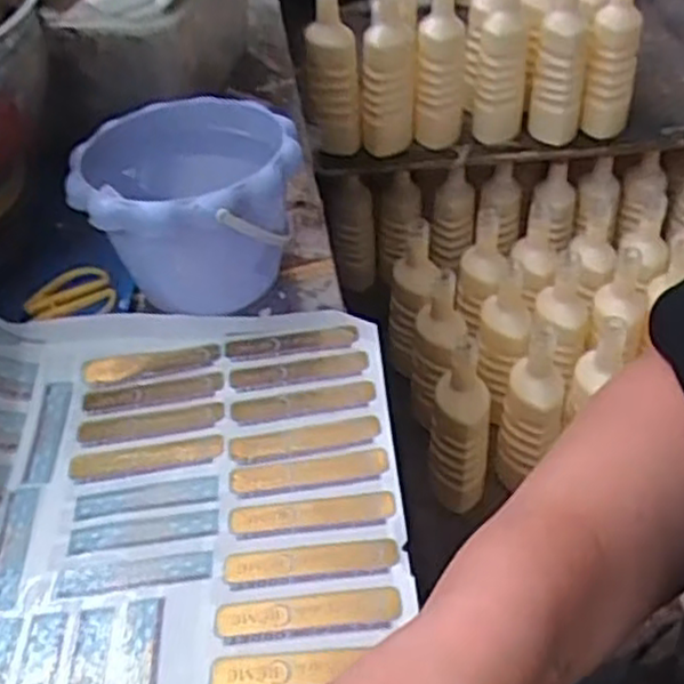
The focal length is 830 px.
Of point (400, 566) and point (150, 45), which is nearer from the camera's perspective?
point (400, 566)

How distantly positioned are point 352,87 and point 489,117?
0.30 m

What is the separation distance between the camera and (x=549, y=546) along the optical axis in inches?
10.62

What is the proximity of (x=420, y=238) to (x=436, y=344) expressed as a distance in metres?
0.18

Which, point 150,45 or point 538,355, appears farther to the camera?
point 538,355

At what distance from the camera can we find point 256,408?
0.54 metres

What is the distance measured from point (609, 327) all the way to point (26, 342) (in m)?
0.71

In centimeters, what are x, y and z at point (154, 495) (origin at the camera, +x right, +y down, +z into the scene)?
(-11.1, 9.1, 49.1)

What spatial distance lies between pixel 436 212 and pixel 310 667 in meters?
1.13

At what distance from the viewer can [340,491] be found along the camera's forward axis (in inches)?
19.14

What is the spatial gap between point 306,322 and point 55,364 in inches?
6.93

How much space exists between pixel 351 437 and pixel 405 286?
76.2cm

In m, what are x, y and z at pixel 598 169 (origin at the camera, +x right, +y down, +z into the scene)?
(0.441, -0.296, 1.430)

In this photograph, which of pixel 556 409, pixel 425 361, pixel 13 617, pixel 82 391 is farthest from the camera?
pixel 425 361

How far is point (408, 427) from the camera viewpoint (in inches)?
47.67

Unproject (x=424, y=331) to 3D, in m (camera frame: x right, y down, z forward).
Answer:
(0.115, -0.014, 1.161)

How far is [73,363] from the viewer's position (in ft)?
1.88

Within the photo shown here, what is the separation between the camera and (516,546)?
0.27 metres

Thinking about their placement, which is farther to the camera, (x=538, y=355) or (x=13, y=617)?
(x=538, y=355)

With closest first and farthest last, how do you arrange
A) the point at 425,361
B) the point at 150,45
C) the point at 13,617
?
the point at 13,617 → the point at 150,45 → the point at 425,361

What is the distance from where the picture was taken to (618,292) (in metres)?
1.19

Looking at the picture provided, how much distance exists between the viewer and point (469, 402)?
1.03 meters

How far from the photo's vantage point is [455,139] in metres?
1.42
